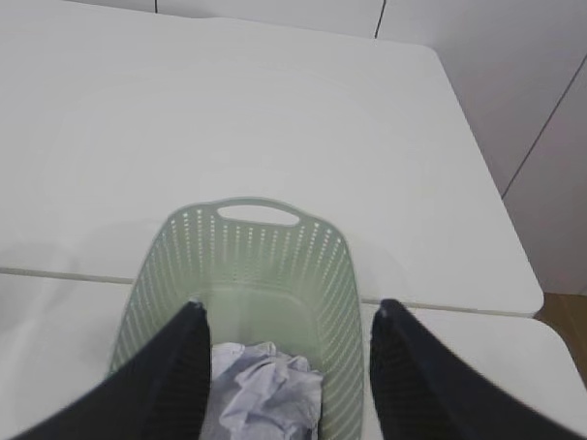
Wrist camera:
What distance along the pointing axis separates the jaws from the crumpled paper located at (262, 403) (mm)?
Around 120 mm.

how far left right up down to get on the crumpled paper located at (262, 403)
Give it in mm.
Left: 14 mm, then down: 155 mm.

